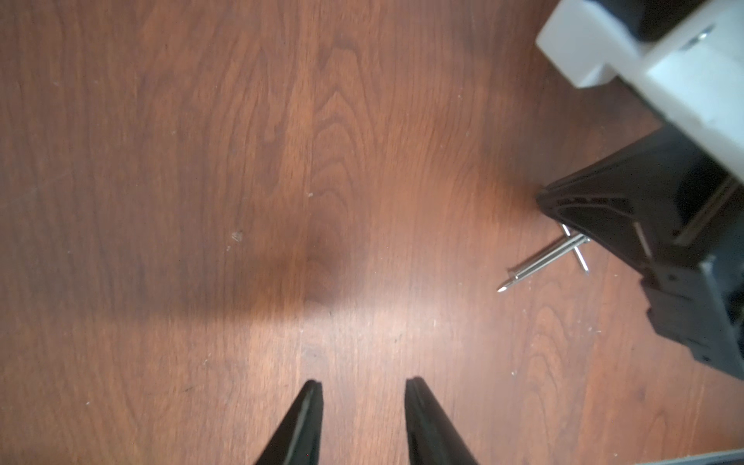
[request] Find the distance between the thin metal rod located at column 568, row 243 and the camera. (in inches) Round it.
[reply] About 8 in
